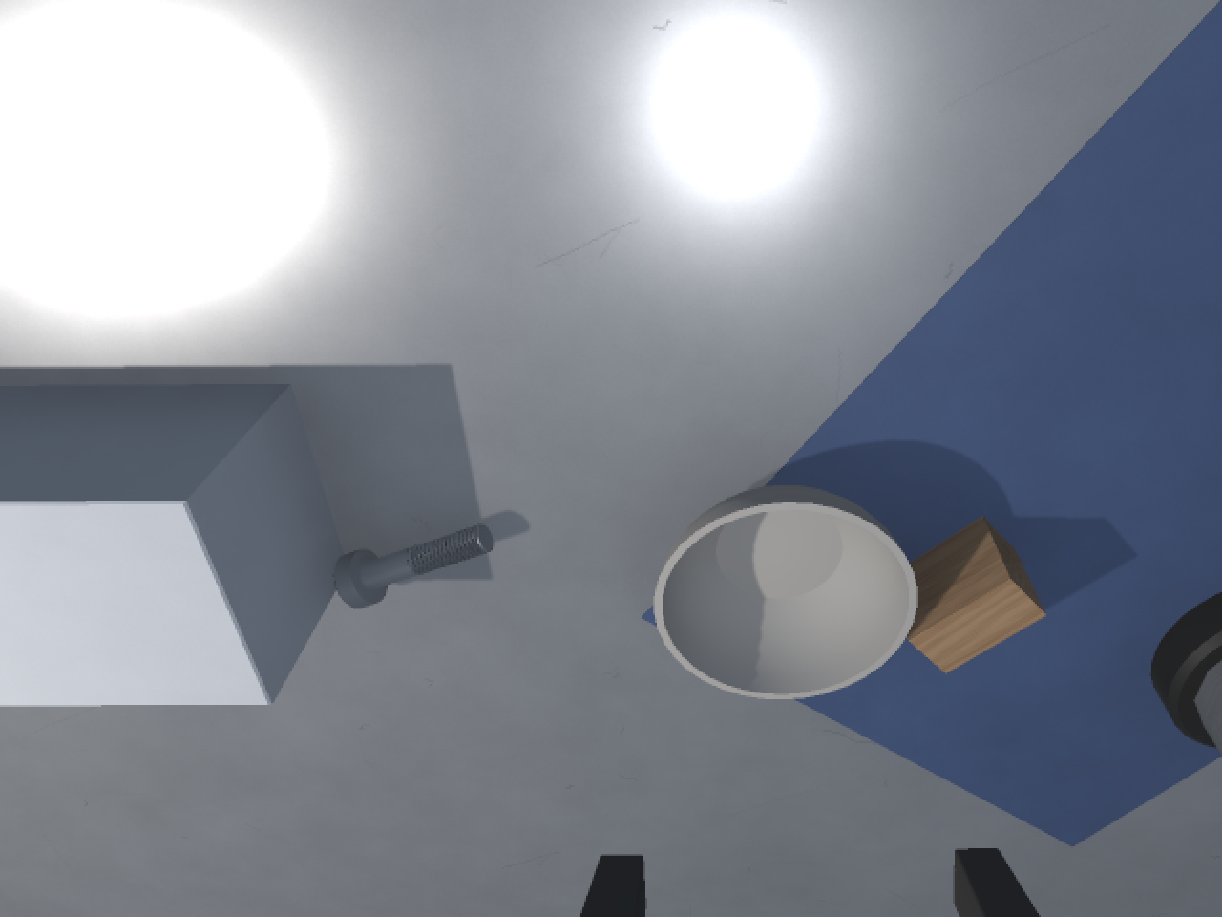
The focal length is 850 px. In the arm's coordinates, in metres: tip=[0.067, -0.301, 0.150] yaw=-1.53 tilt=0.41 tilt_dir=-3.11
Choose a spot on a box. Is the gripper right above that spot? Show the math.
Box: at (107, 543)
Going straight down, the gripper lands at: (756, 393)
Offset right in the image ≈ -0.197 m
Offset up in the image ≈ -0.003 m
Image right, in the arm's axes = (cos(yaw), sin(yaw)) = (cos(-1.53), sin(-1.53)) = (0.041, -0.999)
Image up, in the arm's axes = (-sin(yaw), cos(yaw)) = (0.999, 0.041)
Move = offset right · image right + offset up · image up = -0.197 · (0.041, -0.999) + (-0.003) · (0.999, 0.041) = (-0.011, 0.197) m
Goal = tip + move = (0.067, -0.301) + (-0.011, 0.197) = (0.056, -0.104) m
Length of the move = √((-0.011)² + 0.197²) = 0.197 m
Lined up (within 0.02 m)? 0.197 ≥ 0.02, so no
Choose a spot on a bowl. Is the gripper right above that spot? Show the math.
Bowl: at (785, 595)
Going straight down, the gripper lands at: (756, 393)
Offset right in the image ≈ 0.010 m
Offset up in the image ≈ -0.093 m
Image right, in the arm's axes = (cos(yaw), sin(yaw)) = (cos(-1.53), sin(-1.53)) = (0.041, -0.999)
Image up, in the arm's axes = (-sin(yaw), cos(yaw)) = (0.999, 0.041)
Move = offset right · image right + offset up · image up = 0.010 · (0.041, -0.999) + (-0.093) · (0.999, 0.041) = (-0.092, -0.014) m
Goal = tip + move = (0.067, -0.301) + (-0.092, -0.014) = (-0.025, -0.315) m
Length of the move = √((-0.092)² + (-0.014)²) = 0.093 m
Lined up (within 0.02 m)? 0.093 ≥ 0.02, so no
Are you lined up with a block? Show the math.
Block: at (970, 597)
Going straight down, the gripper lands at: (756, 393)
Offset right in the image ≈ 0.077 m
Offset up in the image ≈ -0.069 m
Image right, in the arm's axes = (cos(yaw), sin(yaw)) = (cos(-1.53), sin(-1.53)) = (0.041, -0.999)
Image up, in the arm's axes = (-sin(yaw), cos(yaw)) = (0.999, 0.041)
Move = offset right · image right + offset up · image up = 0.077 · (0.041, -0.999) + (-0.069) · (0.999, 0.041) = (-0.066, -0.080) m
Goal = tip + move = (0.067, -0.301) + (-0.066, -0.080) = (0.001, -0.381) m
Length of the move = √((-0.066)² + (-0.080)²) = 0.104 m
Lined up (within 0.02 m)? 0.104 ≥ 0.02, so no
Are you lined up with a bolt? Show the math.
Bolt: at (375, 572)
Going straight down, the gripper lands at: (756, 393)
Offset right in the image ≈ -0.153 m
Offset up in the image ≈ -0.065 m
Image right, in the arm's axes = (cos(yaw), sin(yaw)) = (cos(-1.53), sin(-1.53)) = (0.041, -0.999)
Image up, in the arm's axes = (-sin(yaw), cos(yaw)) = (0.999, 0.041)
Move = offset right · image right + offset up · image up = -0.153 · (0.041, -0.999) + (-0.065) · (0.999, 0.041) = (-0.071, 0.150) m
Goal = tip + move = (0.067, -0.301) + (-0.071, 0.150) = (-0.004, -0.151) m
Length of the move = √((-0.071)² + 0.150²) = 0.166 m
Lined up (within 0.02 m)? 0.166 ≥ 0.02, so no
